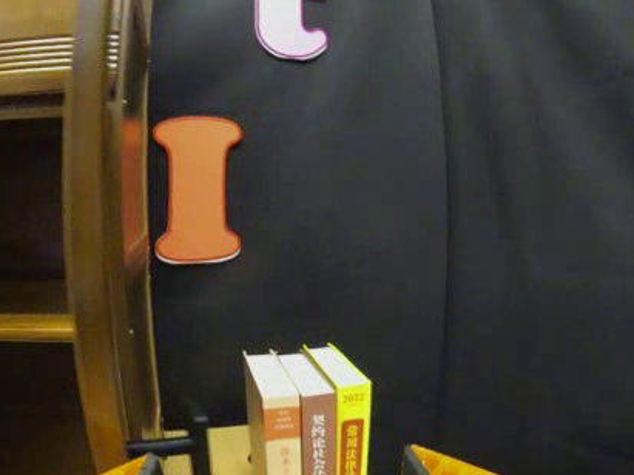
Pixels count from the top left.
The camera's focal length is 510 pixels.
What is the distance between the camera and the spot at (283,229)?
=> 103.3cm.
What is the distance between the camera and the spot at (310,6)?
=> About 104.1cm.
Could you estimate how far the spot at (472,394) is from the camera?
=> 108.3cm.
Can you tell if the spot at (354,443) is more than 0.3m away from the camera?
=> Yes
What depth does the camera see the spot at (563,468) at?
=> The depth is 80.2cm.
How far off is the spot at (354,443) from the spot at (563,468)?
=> Roughly 57.4cm in a straight line.
